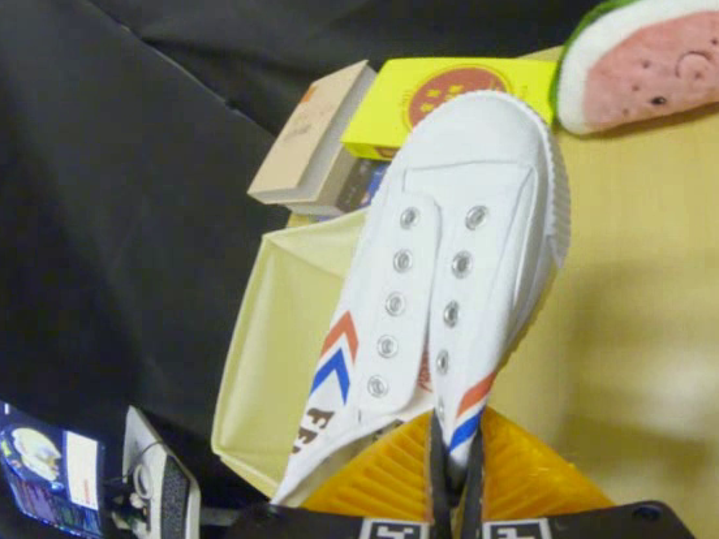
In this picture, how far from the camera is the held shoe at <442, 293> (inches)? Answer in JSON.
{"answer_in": 5.1}
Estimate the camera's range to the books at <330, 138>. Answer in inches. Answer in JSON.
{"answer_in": 22.4}
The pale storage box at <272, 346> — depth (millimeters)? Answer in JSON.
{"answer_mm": 443}
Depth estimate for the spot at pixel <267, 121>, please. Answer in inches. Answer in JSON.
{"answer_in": 38.8}
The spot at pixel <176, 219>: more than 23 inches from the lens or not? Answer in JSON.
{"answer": true}
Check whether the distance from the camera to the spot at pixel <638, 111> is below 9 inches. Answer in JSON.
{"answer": false}
